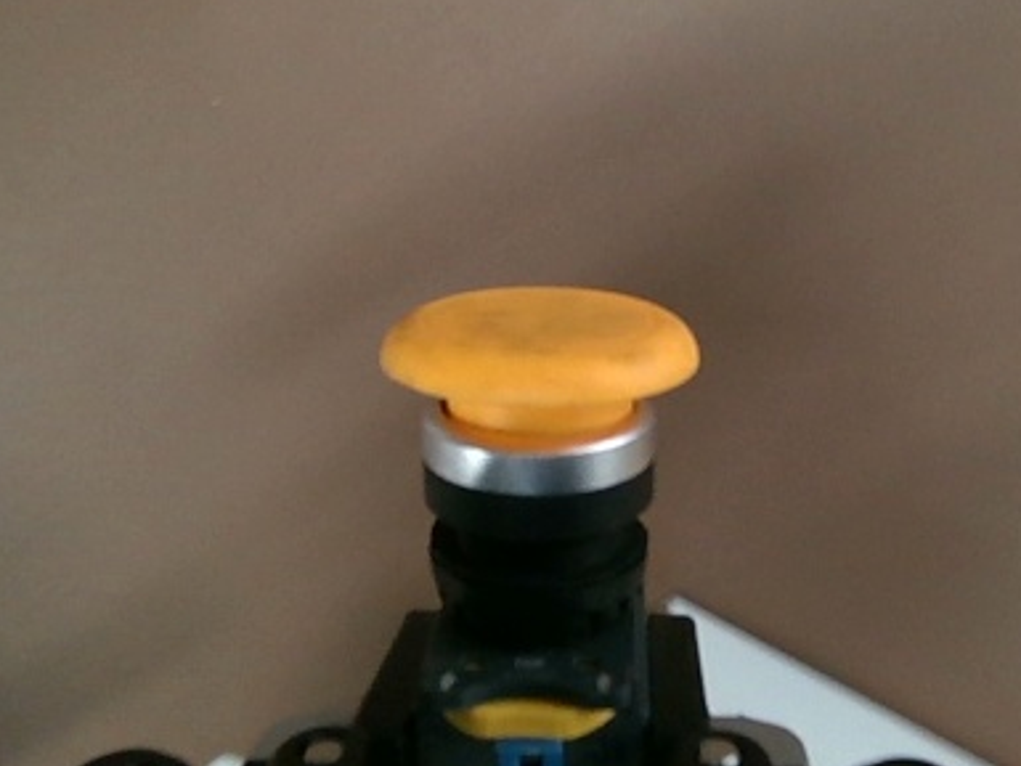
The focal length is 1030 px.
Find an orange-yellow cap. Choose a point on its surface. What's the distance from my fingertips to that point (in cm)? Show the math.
Where the fingertips would meet: at (554, 679), depth ≈ 16.4 cm
Orange-yellow cap: at (529, 356), depth ≈ 13.2 cm
Forward = object depth − fingertip depth = 13.2 − 16.4 = -3.2 cm
Right of the fingertips ≈ -0.1 cm
Down from the fingertips ≈ -5.3 cm
Distance = √(forward² + right² + down²) = √((-3.2)² + (-0.1)² + (-5.3)²) = 6.2 cm
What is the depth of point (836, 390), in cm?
50.9
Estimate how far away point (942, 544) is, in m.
0.53
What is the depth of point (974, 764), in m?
0.56
